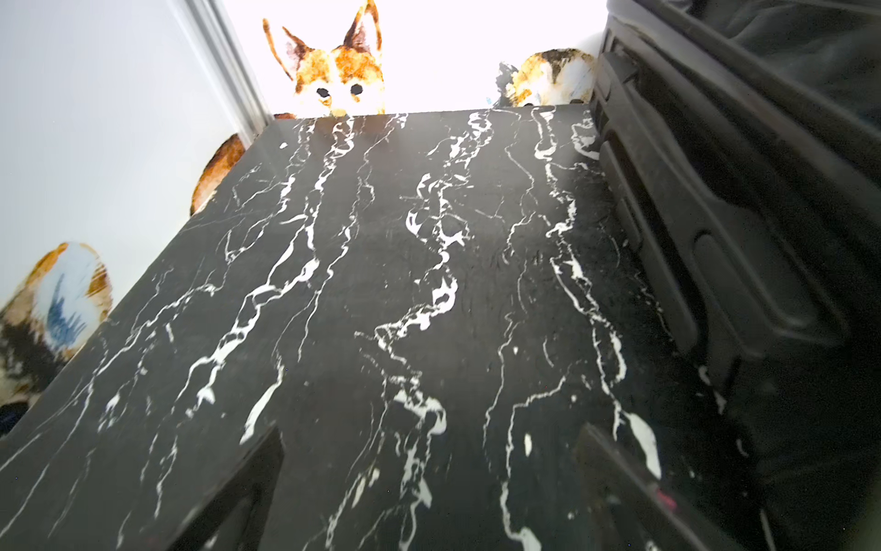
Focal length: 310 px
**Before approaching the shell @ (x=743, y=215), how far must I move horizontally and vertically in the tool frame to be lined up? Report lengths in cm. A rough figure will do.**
right by 11 cm; up by 5 cm

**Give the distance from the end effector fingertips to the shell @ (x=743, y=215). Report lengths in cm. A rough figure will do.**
13 cm

